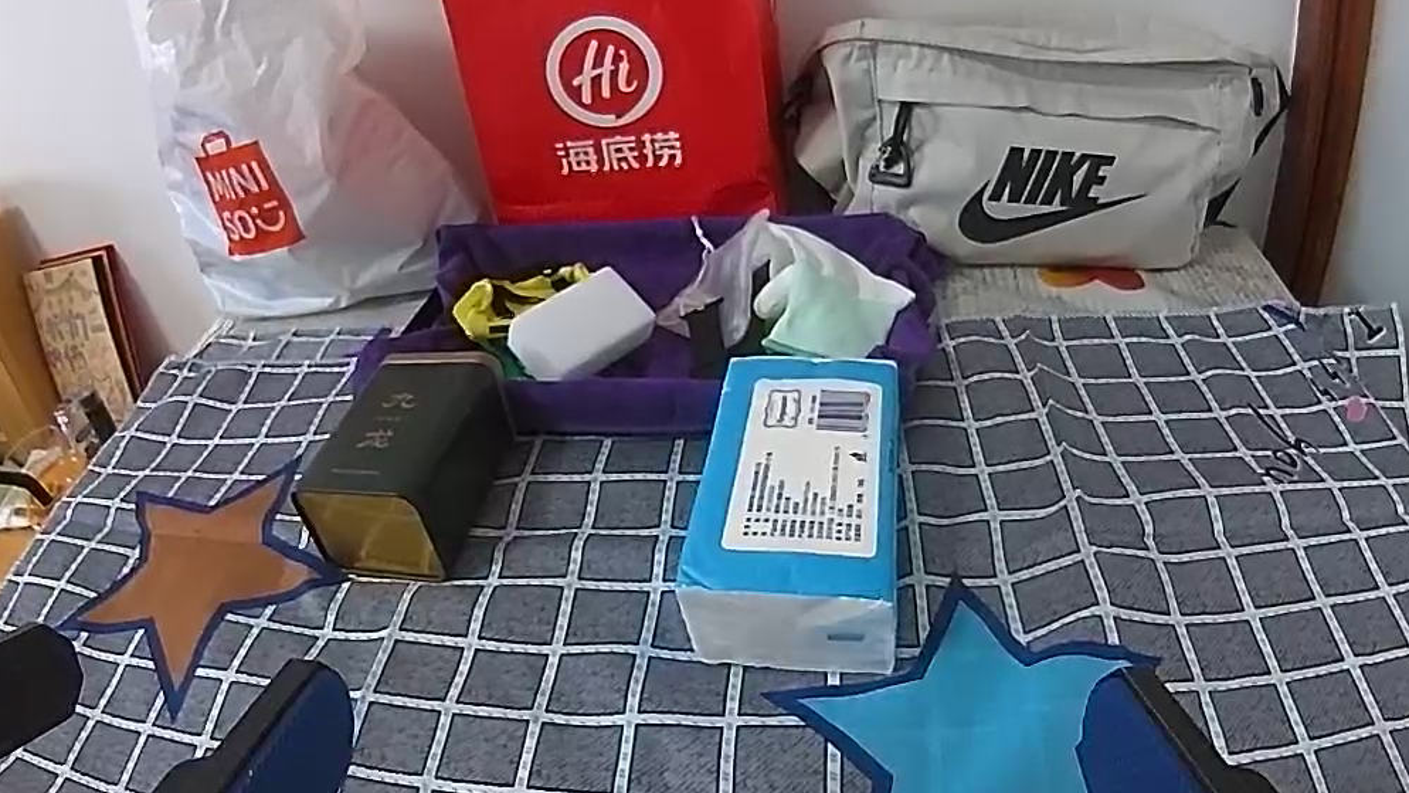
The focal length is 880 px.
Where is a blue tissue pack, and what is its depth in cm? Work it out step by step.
Pixel: (791, 532)
Edges: (691, 510), (895, 517)
Size in the image = sqrt((895 - 691)^2 + (517 - 510)^2) = 204 px
Physical size: about 8.8 cm
Depth = focal length * physical size / size in the image = 880 * 8.8 / 204 = 38.0 cm
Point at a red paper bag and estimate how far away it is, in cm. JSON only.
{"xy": [611, 33], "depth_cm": 56.9}
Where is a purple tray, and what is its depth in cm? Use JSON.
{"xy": [649, 392], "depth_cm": 48.6}
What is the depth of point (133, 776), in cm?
33.9
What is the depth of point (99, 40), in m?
0.687
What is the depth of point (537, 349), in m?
0.516
